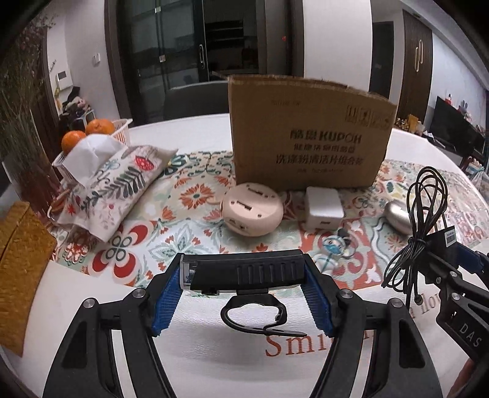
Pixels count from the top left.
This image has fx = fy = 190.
Question: How far apart are the black flashlight-looking gadget seen at [244, 271] and the pink round hub seen at [252, 211] in real space, point to point in cm? Format: JSON
Answer: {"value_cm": 10.5}

Question: How far away from the viewer does the pink round hub sit in cm? Format: JSON
Answer: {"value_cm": 19.3}

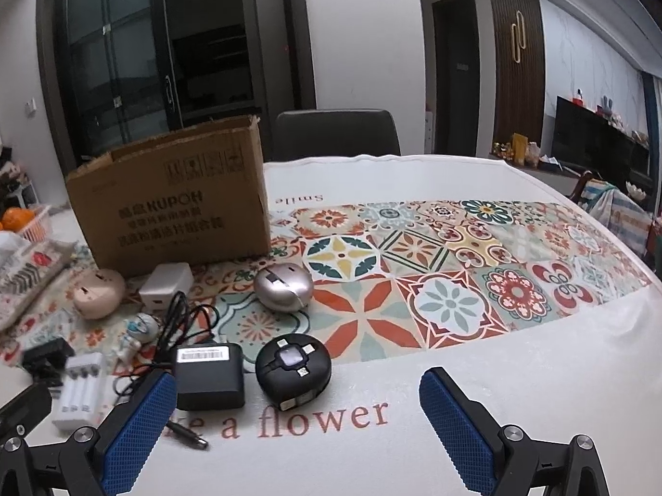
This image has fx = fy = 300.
Question: How far apart are the chair seen at [335, 132] and the white battery charger seen at [78, 389] in real space, point to point in cm? Format: JSON
Answer: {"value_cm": 84.9}

Question: How far away from the viewer does the silver oval case sit in cm? Format: JSON
Answer: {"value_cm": 25.3}

